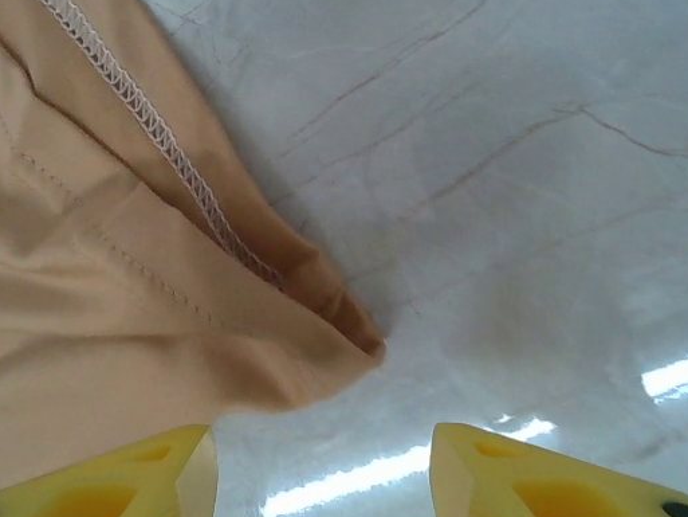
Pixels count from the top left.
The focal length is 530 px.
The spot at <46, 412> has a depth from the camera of 14cm.
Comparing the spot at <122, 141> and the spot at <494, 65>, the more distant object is the spot at <122, 141>.
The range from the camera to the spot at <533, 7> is 9cm.
